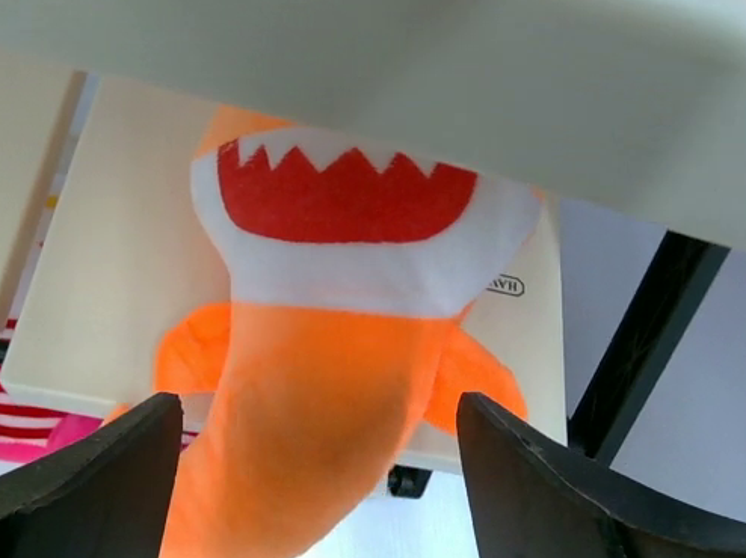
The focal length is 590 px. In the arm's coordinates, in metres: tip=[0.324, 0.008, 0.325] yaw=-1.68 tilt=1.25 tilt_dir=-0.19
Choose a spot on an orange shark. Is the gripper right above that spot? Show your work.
Orange shark: pixel (334, 303)
Going straight down, the gripper lands at: (298, 420)
Offset right in the image ≈ 0.007 m
Offset up in the image ≈ 0.031 m
Image right, in the arm's axes = (cos(yaw), sin(yaw)) = (cos(-1.68), sin(-1.68)) = (-0.109, -0.994)
Image up, in the arm's axes = (-sin(yaw), cos(yaw)) = (0.994, -0.109)
Move = offset right × image right + offset up × image up = 0.007 × (-0.109, -0.994) + 0.031 × (0.994, -0.109) = (0.030, -0.010) m
New position = tip + move = (0.324, 0.008) + (0.030, -0.010) = (0.354, -0.002) m
Distance to move = √(0.030² + (-0.010)²) = 0.032 m
Lined up (within 0.02 m)? 0.032 ≥ 0.02, so no
